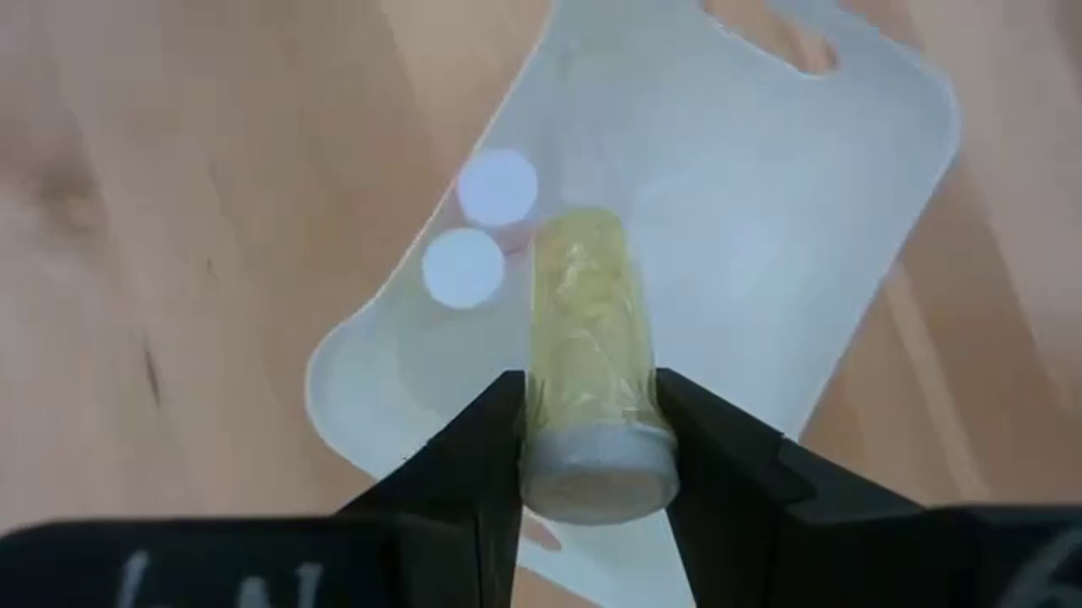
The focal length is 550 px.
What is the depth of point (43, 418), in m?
0.23
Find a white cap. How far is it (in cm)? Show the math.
Location: (464, 255)
Endpoints: (464, 228), (464, 308)
Span in pixels = 308 - 228 = 80 px
True span ≈ 2.6 cm
Depth = focal length × true span / span in pixels = 550 × 2.6 / 80 = 17.9 cm
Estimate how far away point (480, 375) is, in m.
0.24
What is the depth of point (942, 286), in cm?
25.6
